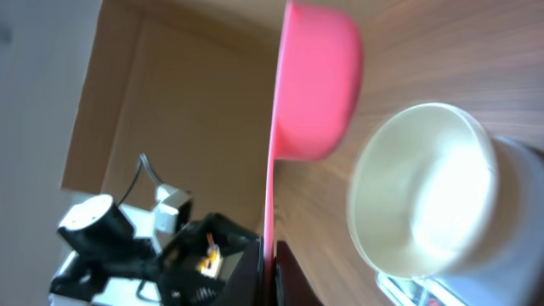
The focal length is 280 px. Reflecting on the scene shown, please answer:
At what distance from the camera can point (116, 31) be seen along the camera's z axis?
0.88 m

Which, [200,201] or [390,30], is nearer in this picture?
[390,30]

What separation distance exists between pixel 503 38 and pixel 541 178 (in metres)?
0.18

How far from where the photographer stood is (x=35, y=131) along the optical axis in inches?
63.29

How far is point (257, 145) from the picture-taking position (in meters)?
1.04

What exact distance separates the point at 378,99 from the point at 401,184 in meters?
0.24

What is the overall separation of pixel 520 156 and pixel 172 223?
1.151 feet

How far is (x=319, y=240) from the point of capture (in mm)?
593

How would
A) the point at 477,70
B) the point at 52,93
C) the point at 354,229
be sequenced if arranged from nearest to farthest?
the point at 354,229, the point at 477,70, the point at 52,93

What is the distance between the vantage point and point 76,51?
159.4 cm

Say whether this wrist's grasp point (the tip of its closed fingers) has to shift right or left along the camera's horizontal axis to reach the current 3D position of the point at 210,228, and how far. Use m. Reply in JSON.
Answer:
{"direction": "left", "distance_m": 0.084}

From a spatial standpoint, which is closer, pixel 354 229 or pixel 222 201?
pixel 354 229

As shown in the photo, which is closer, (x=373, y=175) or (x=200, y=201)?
(x=373, y=175)

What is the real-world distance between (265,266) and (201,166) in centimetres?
96.8

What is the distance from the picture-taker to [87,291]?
0.36 meters

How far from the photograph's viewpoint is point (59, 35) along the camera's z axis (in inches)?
61.95

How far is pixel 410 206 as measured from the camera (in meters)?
0.33

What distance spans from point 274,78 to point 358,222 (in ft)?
2.56

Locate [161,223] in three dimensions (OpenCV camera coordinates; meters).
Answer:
(-0.127, 0.083, 0.324)

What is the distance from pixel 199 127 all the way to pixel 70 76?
45.85 inches

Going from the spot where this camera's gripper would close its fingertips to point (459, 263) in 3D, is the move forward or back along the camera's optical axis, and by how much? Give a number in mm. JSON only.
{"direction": "forward", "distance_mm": 115}

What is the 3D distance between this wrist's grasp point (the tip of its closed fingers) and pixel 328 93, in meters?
0.06

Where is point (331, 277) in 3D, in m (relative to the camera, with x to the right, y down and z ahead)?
(0.115, 0.233, 0.512)

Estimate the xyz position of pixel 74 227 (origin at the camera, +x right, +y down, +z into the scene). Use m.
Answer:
(-0.230, 0.088, 0.322)

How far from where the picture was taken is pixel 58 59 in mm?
1586

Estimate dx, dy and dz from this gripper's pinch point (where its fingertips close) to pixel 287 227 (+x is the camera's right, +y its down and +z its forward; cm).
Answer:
(5.3, 18.0, 69.5)

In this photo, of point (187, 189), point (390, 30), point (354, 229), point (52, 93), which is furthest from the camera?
point (52, 93)
